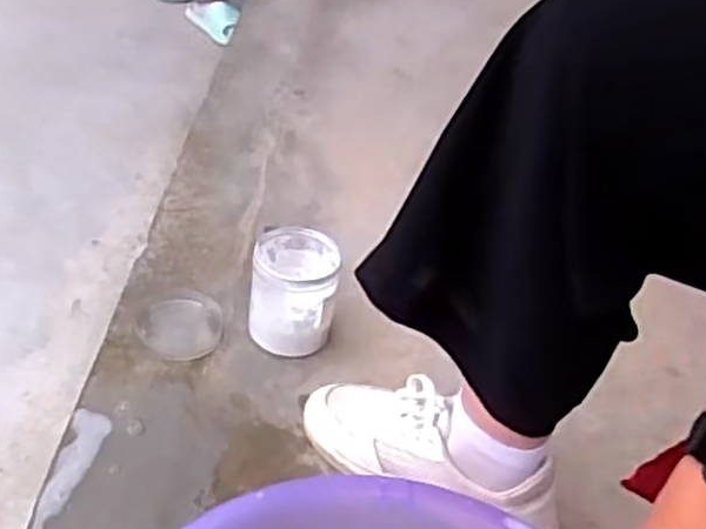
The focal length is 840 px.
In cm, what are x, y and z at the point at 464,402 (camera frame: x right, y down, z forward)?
(7.9, 10.2, 61.8)

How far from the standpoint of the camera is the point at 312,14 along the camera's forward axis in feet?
5.060

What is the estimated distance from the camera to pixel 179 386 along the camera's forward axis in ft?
2.494

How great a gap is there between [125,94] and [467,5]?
83.5 cm

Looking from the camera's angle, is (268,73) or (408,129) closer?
(408,129)

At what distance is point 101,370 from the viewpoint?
2.486ft

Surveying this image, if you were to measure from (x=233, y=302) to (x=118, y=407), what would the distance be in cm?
17.5

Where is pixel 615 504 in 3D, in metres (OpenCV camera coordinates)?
(0.220, 0.204, 0.722)

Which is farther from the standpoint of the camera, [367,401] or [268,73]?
[268,73]

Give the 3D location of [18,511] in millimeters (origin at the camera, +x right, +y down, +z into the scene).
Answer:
(-416, 307, 1000)

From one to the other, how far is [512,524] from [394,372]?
0.976 ft

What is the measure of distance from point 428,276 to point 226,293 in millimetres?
363

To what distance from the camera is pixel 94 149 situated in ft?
5.641

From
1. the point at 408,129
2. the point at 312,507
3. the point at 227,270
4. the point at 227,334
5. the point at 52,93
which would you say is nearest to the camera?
the point at 312,507

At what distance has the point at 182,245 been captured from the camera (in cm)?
92.3

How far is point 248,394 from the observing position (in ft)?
2.511

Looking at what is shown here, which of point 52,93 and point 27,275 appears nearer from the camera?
point 27,275

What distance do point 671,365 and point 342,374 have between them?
1.144 feet

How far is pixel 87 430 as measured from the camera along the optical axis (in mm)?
704

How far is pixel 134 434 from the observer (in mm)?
708

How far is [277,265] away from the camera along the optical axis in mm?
824

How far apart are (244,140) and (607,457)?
2.059 feet

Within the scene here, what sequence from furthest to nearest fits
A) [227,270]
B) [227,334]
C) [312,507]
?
1. [227,270]
2. [227,334]
3. [312,507]
